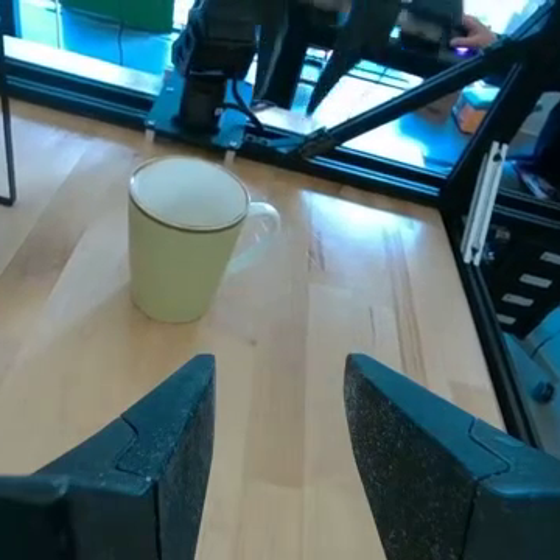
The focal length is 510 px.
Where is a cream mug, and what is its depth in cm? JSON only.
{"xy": [193, 209], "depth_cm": 37.3}
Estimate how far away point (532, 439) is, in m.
0.447
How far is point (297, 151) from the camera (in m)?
0.676
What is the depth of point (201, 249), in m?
0.379
